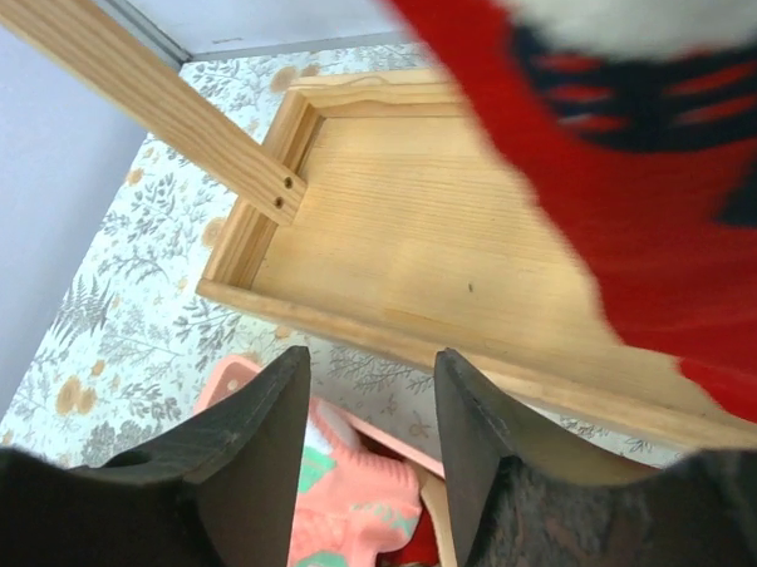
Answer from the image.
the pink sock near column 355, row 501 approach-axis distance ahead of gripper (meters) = 0.037
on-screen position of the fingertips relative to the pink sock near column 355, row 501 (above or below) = above
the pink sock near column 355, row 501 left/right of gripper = left
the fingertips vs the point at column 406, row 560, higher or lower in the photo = higher
